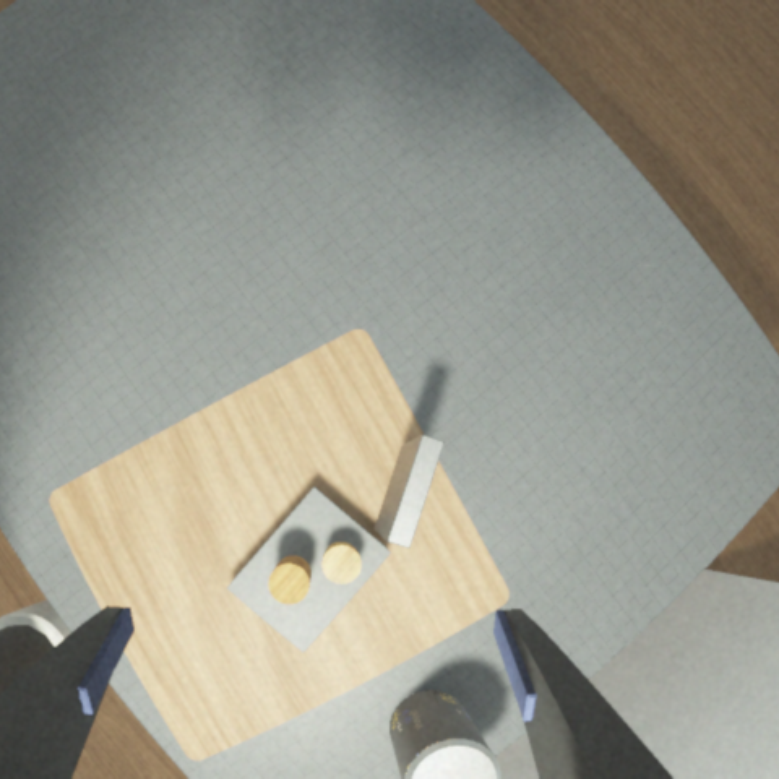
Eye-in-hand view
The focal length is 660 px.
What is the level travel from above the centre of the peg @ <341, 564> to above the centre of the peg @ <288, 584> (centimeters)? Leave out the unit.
3.8
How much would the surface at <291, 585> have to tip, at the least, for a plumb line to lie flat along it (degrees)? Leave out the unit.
90
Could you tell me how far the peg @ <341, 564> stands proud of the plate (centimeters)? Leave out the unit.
3.2
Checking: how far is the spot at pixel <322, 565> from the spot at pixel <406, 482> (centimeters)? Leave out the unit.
12.4
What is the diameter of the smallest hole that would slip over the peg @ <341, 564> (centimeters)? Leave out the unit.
2.8
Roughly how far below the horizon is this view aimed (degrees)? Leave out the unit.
80
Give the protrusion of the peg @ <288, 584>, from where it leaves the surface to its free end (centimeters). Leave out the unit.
5.6
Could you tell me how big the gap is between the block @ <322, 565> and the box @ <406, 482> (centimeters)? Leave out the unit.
0.5
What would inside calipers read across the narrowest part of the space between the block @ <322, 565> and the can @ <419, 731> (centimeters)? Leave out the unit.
9.2
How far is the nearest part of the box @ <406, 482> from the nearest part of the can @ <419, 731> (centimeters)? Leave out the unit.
13.4
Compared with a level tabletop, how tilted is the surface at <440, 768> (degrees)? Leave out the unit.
0
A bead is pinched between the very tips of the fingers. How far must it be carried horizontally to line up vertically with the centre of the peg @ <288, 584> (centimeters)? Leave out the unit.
4.3
